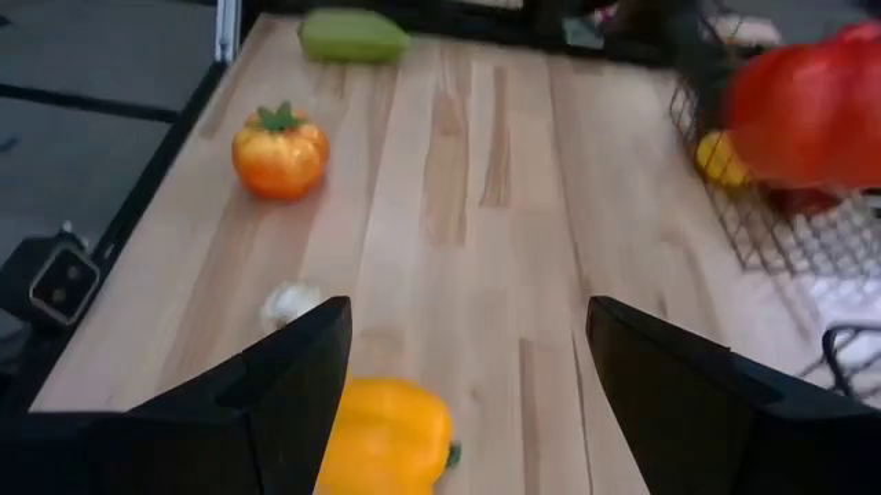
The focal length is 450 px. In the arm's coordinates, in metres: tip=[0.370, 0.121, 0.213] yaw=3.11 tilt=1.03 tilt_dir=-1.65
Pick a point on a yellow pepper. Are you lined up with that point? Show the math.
Yellow pepper: at (393, 448)
Where the gripper would land if lowered straight down: (435, 465)
Gap right in the image ≈ -0.022 m
Gap up in the image ≈ 0.007 m
Image right, in the arm's axes = (cos(yaw), sin(yaw)) = (cos(3.11), sin(3.11)) = (-1.000, 0.032)
Image up, in the arm's axes = (-sin(yaw), cos(yaw)) = (-0.032, -1.000)
Move = gap right * image right + gap up * image up = -0.022 * (-1.000, 0.032) + 0.007 * (-0.032, -1.000) = (0.022, -0.008) m
Goal = tip + move = (0.370, 0.121) + (0.022, -0.008) = (0.392, 0.113) m
Distance to move = sqrt(0.022^2 + (-0.008)^2) = 0.023 m
Lined up (within 0.02 m)? 0.023 >= 0.02, so no
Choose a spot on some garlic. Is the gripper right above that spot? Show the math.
Garlic: at (295, 297)
Where the gripper would land if lowered straight down: (435, 465)
Gap right in the image ≈ -0.093 m
Gap up in the image ≈ 0.104 m
Image right, in the arm's axes = (cos(yaw), sin(yaw)) = (cos(3.11), sin(3.11)) = (-1.000, 0.032)
Image up, in the arm's axes = (-sin(yaw), cos(yaw)) = (-0.032, -1.000)
Move = gap right * image right + gap up * image up = -0.093 * (-1.000, 0.032) + 0.104 * (-0.032, -1.000) = (0.090, -0.107) m
Goal = tip + move = (0.370, 0.121) + (0.090, -0.107) = (0.460, 0.014) m
Distance to move = sqrt(0.090^2 + (-0.107)^2) = 0.140 m
Lined up (within 0.02 m)? 0.140 >= 0.02, so no
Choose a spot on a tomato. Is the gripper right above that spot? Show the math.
Tomato: at (280, 143)
Where the gripper would land if lowered straight down: (435, 465)
Gap right in the image ≈ -0.127 m
Gap up in the image ≈ 0.232 m
Image right, in the arm's axes = (cos(yaw), sin(yaw)) = (cos(3.11), sin(3.11)) = (-1.000, 0.032)
Image up, in the arm's axes = (-sin(yaw), cos(yaw)) = (-0.032, -1.000)
Move = gap right * image right + gap up * image up = -0.127 * (-1.000, 0.032) + 0.232 * (-0.032, -1.000) = (0.120, -0.236) m
Goal = tip + move = (0.370, 0.121) + (0.120, -0.236) = (0.490, -0.115) m
Distance to move = sqrt(0.120^2 + (-0.236)^2) = 0.265 m
Lined up (within 0.02 m)? 0.265 >= 0.02, so no
